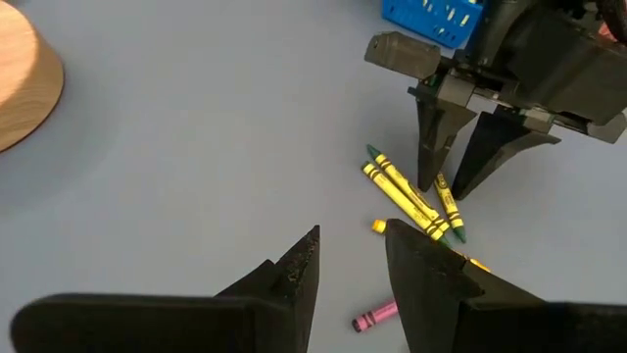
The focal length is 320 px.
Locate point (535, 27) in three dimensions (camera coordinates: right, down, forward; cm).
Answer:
(12.4, -8.6, 17.7)

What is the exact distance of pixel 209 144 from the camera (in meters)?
0.245

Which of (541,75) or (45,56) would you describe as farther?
(45,56)

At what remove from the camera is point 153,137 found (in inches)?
9.47

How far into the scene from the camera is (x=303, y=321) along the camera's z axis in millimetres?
73

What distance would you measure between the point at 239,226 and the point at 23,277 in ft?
0.428

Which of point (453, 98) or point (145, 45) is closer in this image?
point (453, 98)

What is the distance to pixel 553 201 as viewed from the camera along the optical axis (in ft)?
0.884

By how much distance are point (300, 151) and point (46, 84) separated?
0.194 metres

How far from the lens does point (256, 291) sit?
6.1 cm

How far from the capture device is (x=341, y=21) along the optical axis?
0.327 m

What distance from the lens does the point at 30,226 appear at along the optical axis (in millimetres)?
202

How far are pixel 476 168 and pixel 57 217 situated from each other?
299 mm

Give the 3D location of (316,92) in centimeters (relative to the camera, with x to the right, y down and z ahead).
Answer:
(0.1, -7.7, 28.2)

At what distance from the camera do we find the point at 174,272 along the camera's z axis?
204 mm

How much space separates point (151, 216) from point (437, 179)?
216mm

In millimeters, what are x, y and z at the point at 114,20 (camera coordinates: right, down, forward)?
(-183, -144, 283)

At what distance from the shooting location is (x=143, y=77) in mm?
262

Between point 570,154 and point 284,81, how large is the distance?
27.5 centimetres

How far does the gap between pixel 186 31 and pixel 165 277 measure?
219 mm

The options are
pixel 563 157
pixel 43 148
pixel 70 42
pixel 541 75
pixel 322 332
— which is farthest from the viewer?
pixel 563 157

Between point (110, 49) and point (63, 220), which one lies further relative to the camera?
point (110, 49)

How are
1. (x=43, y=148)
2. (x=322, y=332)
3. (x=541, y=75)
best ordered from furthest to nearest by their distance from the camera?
(x=43, y=148) → (x=322, y=332) → (x=541, y=75)
